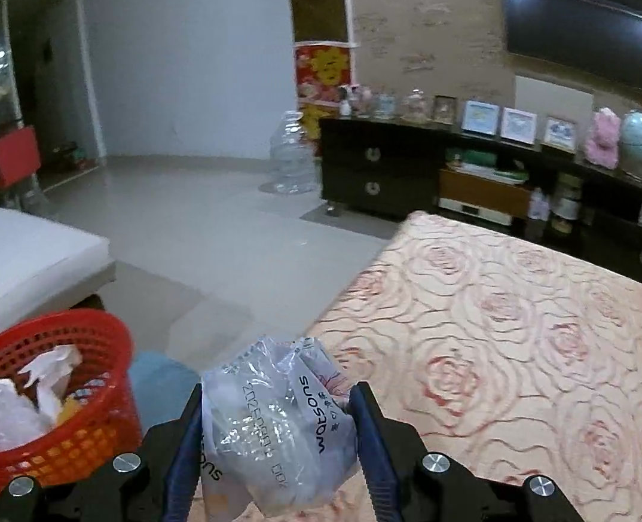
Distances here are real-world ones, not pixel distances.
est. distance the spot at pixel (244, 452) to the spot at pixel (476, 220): 1.4 m
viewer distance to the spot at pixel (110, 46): 2.5 m
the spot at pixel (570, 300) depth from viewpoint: 0.4 m
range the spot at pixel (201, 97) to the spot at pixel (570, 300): 2.5 m
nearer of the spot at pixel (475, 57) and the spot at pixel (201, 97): the spot at pixel (475, 57)
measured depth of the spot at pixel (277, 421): 0.1 m
